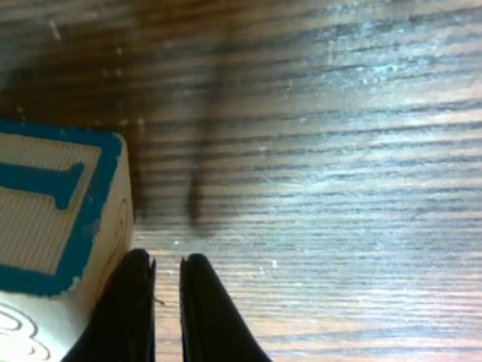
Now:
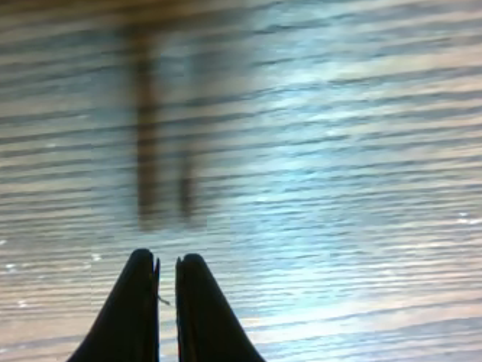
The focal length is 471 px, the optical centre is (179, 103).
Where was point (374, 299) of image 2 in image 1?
out of view
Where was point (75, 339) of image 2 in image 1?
hidden
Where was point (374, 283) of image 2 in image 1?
out of view
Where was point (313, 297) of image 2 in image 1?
out of view
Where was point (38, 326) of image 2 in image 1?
hidden
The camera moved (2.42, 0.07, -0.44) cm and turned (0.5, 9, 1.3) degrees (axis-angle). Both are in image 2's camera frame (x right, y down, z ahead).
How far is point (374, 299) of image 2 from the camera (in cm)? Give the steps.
In image 1: out of view, so can't triangulate
Depth: about 12.1 cm
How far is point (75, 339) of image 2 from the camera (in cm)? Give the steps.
In image 1: hidden, so can't triangulate
Depth: about 14.1 cm
